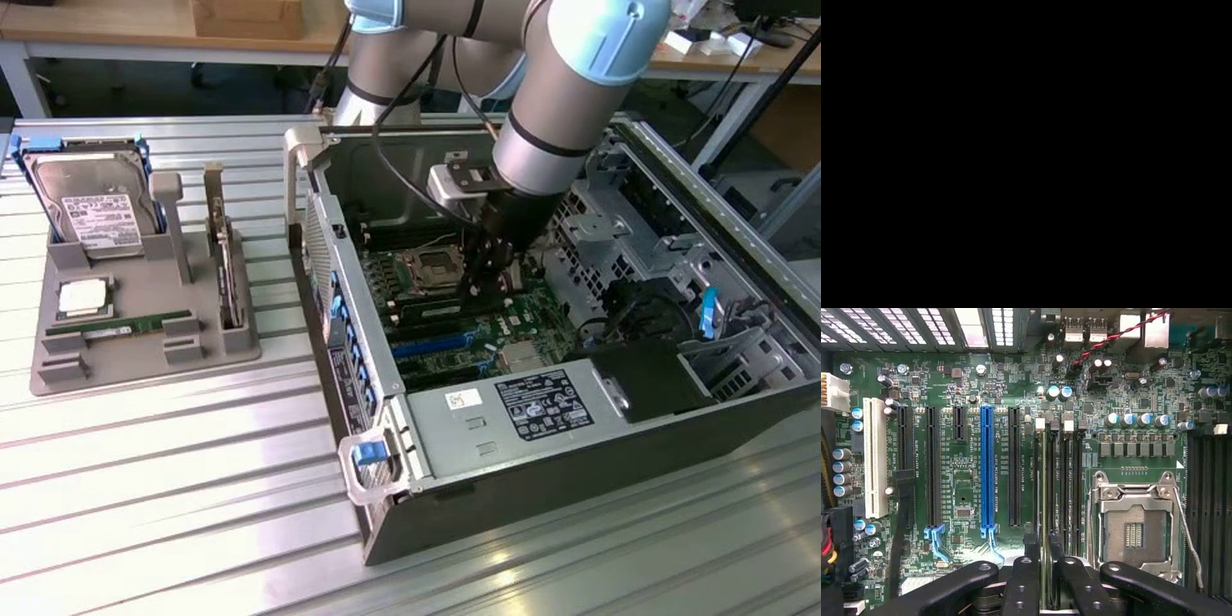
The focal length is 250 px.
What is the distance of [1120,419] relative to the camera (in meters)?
0.197

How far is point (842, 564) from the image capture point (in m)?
0.177

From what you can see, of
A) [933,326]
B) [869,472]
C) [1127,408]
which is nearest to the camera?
[933,326]

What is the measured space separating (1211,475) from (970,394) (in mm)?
203

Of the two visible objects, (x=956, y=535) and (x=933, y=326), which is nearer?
(x=933, y=326)

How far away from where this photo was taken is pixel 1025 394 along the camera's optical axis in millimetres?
196

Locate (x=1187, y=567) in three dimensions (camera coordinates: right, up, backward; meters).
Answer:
(0.132, -0.084, -0.204)

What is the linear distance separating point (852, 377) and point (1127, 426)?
21.3 centimetres

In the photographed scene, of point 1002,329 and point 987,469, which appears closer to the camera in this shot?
point 1002,329

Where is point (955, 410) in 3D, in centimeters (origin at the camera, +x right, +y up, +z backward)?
(-5.2, 4.0, -18.6)

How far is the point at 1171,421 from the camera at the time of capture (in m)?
0.202

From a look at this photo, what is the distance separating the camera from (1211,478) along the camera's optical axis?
203 mm

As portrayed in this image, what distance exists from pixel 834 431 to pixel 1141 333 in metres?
0.233

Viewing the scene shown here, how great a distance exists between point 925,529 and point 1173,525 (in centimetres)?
19.4

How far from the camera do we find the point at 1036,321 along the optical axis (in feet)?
0.582

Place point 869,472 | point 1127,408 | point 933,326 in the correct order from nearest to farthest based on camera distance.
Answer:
1. point 933,326
2. point 869,472
3. point 1127,408

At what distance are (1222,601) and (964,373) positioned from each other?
27.2 cm

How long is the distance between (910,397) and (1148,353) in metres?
0.178

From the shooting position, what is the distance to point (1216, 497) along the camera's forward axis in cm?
20.2

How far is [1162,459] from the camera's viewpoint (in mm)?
203

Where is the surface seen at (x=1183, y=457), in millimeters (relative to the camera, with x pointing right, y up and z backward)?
(128, 7, -203)

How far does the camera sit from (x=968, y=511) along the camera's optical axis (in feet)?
0.642

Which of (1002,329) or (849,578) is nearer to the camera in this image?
(1002,329)
